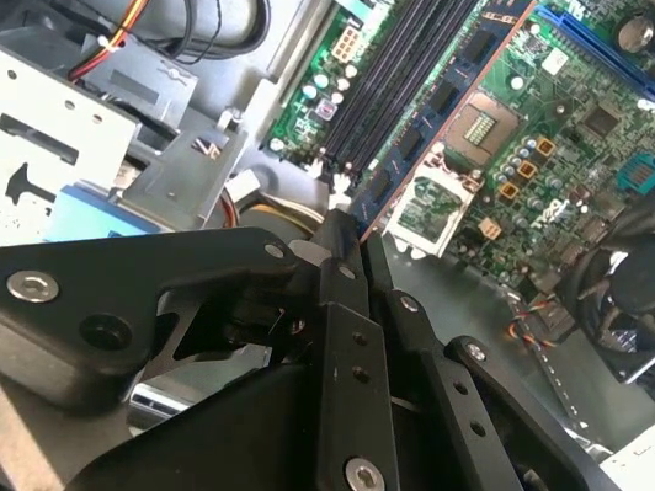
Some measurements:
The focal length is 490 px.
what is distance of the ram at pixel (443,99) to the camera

0.144 m.

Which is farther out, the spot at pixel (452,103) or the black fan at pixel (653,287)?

The black fan at pixel (653,287).

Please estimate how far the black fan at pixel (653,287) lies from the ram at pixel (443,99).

0.200 m.

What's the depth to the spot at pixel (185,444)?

0.063 m.

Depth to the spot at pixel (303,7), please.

0.306 m.

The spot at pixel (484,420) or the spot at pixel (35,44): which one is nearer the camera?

The spot at pixel (484,420).

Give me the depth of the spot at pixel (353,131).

0.322 m.

